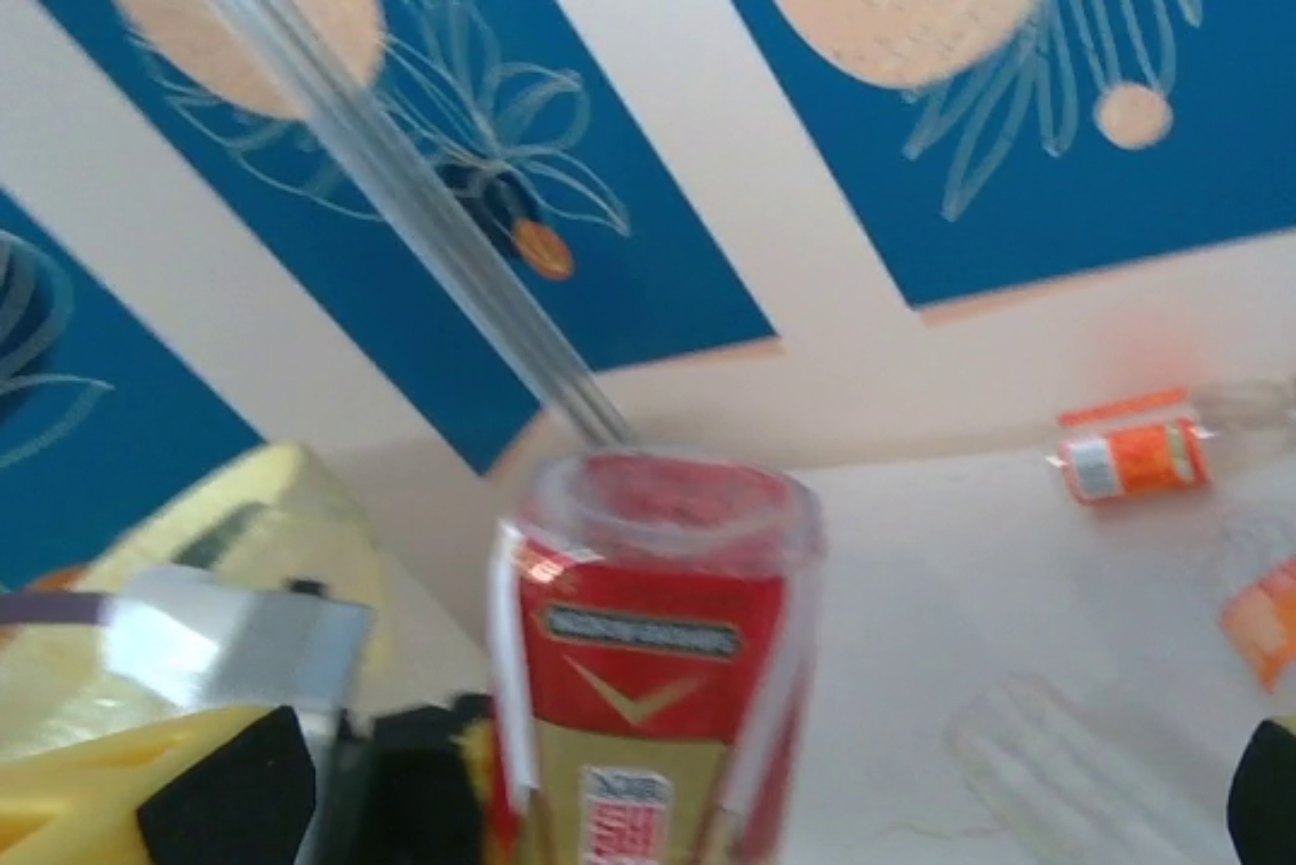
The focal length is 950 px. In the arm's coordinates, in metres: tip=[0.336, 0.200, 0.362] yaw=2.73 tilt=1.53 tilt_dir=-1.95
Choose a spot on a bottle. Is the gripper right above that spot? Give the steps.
Bottle: at (641, 733)
Where the gripper would land: below the image
Gap right in the image ≈ -0.056 m
Gap up in the image ≈ 0.063 m
Image right, in the arm's axes = (cos(yaw), sin(yaw)) = (cos(2.73), sin(2.73)) = (-0.916, 0.400)
Image up, in the arm's axes = (-sin(yaw), cos(yaw)) = (-0.400, -0.916)
Move = gap right × image right + gap up × image up = -0.056 × (-0.916, 0.400) + 0.063 × (-0.400, -0.916) = (0.026, -0.080) m
New position = tip + move = (0.336, 0.200) + (0.026, -0.080) = (0.362, 0.120) m
Length of the move = √(0.026² + (-0.080)²) = 0.084 m
Lined up (within 0.02 m)? 0.084 ≥ 0.02, so no
